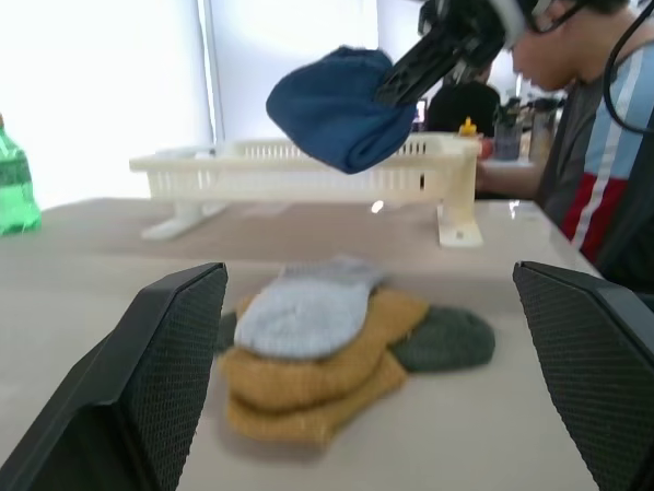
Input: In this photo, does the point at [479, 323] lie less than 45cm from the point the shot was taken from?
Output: yes
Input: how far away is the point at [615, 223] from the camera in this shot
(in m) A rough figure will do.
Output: roughly 0.65m
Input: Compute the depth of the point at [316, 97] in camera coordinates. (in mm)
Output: roughly 288mm
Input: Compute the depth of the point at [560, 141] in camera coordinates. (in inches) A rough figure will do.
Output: roughly 32in
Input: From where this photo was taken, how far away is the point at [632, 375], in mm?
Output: roughly 62mm
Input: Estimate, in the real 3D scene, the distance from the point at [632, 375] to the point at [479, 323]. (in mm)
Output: roughly 226mm
